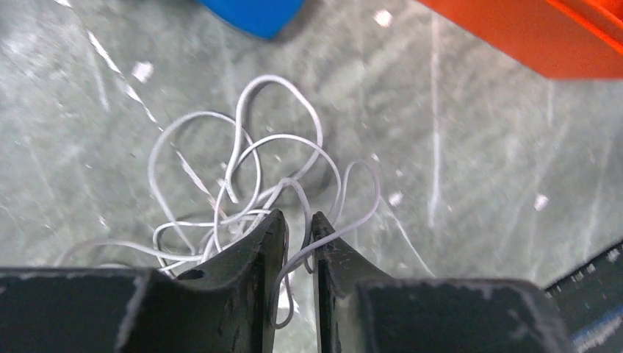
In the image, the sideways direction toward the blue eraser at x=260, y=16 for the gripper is left.
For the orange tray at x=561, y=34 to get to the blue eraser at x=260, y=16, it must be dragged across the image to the left.
